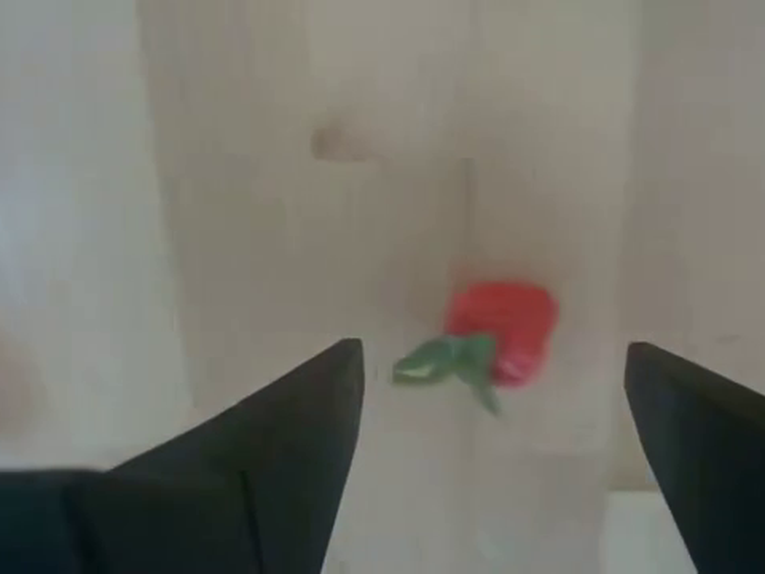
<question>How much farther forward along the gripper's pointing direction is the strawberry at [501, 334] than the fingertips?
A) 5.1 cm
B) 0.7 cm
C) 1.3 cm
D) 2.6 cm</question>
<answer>A)</answer>
